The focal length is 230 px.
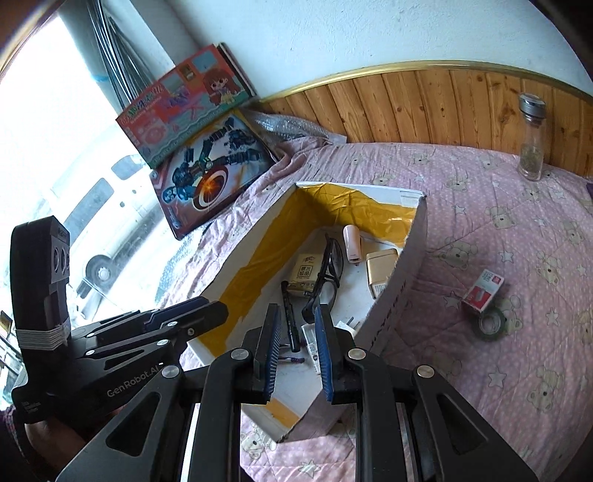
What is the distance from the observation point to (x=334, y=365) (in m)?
0.075

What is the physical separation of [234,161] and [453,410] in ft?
2.604

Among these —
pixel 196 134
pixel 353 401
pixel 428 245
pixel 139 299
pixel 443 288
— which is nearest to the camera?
pixel 353 401

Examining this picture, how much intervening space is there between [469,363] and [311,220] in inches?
14.07

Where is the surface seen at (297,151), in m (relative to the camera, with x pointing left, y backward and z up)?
(-0.005, -0.723, 0.338)

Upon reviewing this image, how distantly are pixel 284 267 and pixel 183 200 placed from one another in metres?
0.519

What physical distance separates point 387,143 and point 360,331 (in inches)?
23.35

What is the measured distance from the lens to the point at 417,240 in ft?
0.774

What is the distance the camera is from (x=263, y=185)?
0.679 meters

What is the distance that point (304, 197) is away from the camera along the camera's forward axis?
1.304ft

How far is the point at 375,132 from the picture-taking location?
1.933 ft

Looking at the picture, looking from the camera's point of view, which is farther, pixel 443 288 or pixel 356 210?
pixel 356 210

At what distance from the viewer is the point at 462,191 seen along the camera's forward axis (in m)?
0.354

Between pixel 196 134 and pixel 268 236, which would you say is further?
pixel 196 134

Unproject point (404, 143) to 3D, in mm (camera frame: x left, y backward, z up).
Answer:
(-303, -537, 301)

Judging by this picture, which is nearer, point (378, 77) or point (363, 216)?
point (363, 216)

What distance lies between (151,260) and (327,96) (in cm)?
86.3

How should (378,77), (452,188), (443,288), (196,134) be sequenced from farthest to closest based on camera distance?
(196,134) > (378,77) > (452,188) > (443,288)

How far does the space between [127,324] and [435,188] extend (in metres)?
0.521

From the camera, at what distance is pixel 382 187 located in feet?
0.913

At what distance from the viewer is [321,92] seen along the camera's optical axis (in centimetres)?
57.3

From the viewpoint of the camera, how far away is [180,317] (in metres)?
0.137

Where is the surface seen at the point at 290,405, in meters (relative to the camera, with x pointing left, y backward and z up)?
(0.008, -0.258, -0.209)
